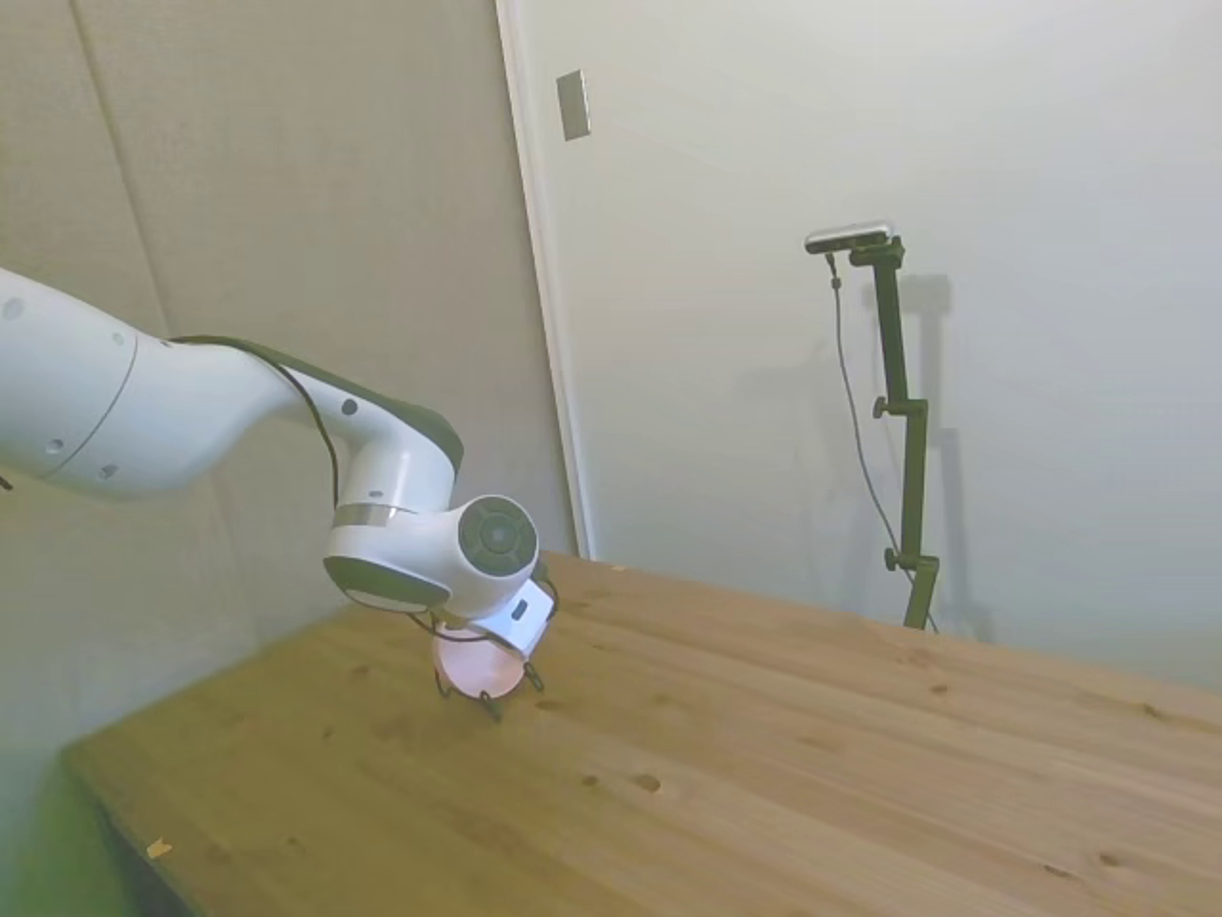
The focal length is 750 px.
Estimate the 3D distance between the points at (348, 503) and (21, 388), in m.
0.26
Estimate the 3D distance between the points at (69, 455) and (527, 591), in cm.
42.0
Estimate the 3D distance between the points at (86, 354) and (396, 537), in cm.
25.6
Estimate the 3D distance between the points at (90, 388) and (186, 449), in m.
0.07
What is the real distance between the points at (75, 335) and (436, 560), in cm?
29.1
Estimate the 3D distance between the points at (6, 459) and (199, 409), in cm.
10.3
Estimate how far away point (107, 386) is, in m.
0.44
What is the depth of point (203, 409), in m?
0.49
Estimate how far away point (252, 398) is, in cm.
53.1
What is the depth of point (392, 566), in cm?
61.6
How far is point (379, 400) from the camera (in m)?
0.65
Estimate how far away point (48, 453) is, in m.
0.43
